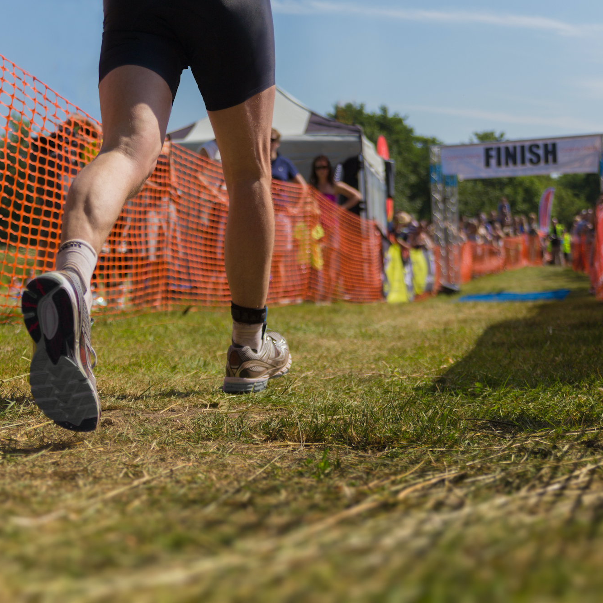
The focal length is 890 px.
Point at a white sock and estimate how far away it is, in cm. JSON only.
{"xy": [78, 263], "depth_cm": 158.3}
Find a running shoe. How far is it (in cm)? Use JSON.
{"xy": [61, 350], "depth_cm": 152.0}
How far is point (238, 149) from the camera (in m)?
2.008
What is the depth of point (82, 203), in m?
1.636
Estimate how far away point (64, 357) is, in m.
1.521
